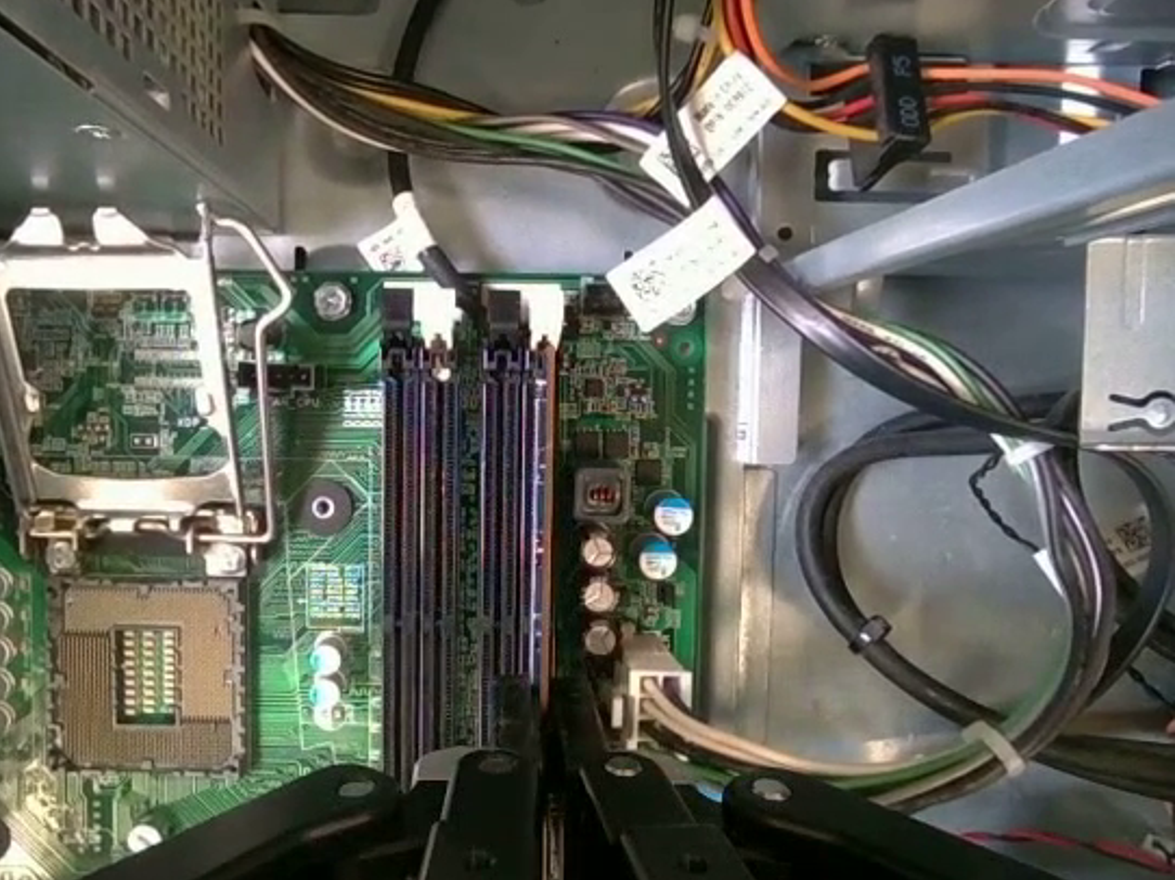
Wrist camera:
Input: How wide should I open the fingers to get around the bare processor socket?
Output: 40 millimetres.
